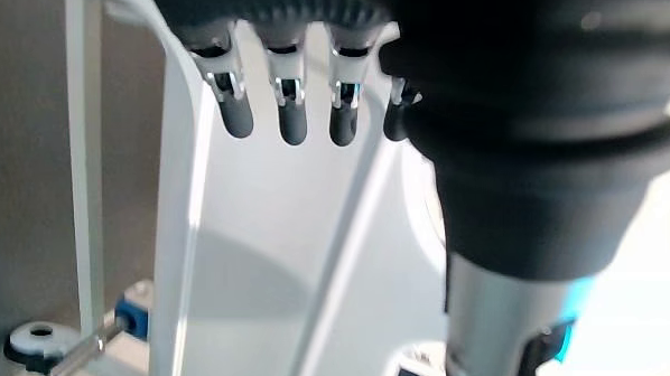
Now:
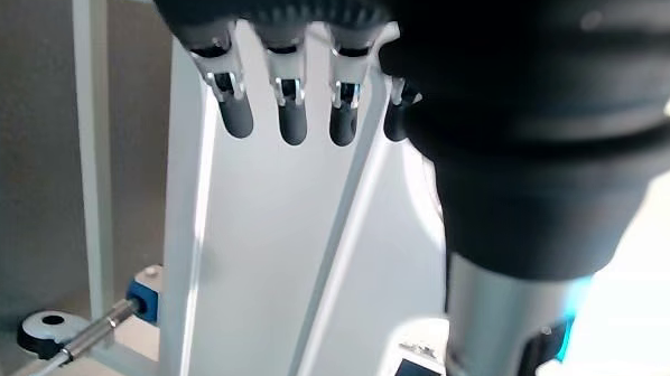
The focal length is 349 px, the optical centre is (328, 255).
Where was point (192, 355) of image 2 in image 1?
[182, 372]
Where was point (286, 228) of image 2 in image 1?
[276, 251]
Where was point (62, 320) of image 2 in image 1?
[50, 332]
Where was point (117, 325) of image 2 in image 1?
[105, 343]
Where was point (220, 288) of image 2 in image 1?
[210, 307]
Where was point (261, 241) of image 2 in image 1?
[251, 262]
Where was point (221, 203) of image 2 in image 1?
[212, 225]
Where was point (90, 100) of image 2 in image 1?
[82, 116]
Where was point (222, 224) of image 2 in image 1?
[213, 245]
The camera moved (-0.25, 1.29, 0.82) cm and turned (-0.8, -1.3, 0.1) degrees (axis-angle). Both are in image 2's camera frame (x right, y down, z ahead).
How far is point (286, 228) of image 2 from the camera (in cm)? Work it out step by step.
In image 1: (276, 251)
Lens distortion: small
With the camera's turn undone = (276, 251) rotated by (0.8, 1.3, -0.1) degrees = (284, 246)
Disparity in y = 246 - 228 = 18 px
Pixels from centre = 246 - 255 = -9 px
Depth = (focal length * move down - pixels from centre * move ahead) / disparity = (349 * 1.29 - (-9) * 0.82) / 18 = (450.21 - (-7.38)) / 18 = 457.59 / 18 = 25.4 cm
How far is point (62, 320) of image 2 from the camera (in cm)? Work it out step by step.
In image 1: (50, 332)
Lens distortion: small
With the camera's turn undone = (50, 332) rotated by (0.8, 1.3, -0.1) degrees = (64, 326)
Disparity in y = 326 - 320 = 6 px, too small to triangulate
Depth ≈ 62.5 cm
